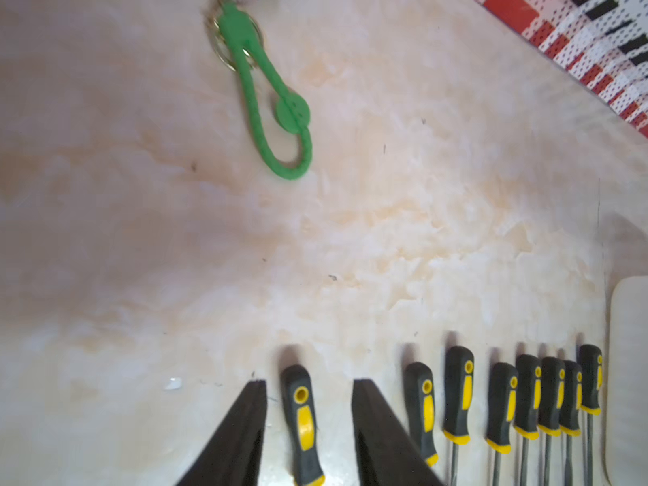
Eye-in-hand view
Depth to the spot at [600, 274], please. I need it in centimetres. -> About 33.7 cm
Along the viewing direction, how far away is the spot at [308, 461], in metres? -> About 0.150 m
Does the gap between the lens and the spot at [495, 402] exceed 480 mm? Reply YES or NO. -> NO
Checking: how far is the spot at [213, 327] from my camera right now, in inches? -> About 5.5 in
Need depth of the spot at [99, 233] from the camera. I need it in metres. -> About 0.119 m
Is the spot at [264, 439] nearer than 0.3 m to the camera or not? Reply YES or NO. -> YES
